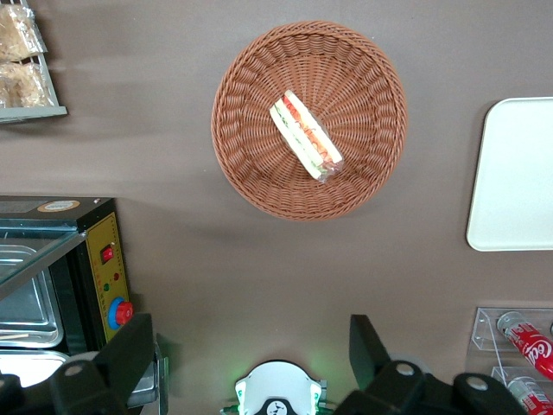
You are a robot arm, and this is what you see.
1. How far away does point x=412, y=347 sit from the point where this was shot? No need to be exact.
Estimated at 69 cm.
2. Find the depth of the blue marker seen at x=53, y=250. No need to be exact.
I can't see the blue marker here.
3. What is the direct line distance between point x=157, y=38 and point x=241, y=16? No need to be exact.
Around 14 cm.
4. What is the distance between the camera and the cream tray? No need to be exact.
Maybe 57 cm.
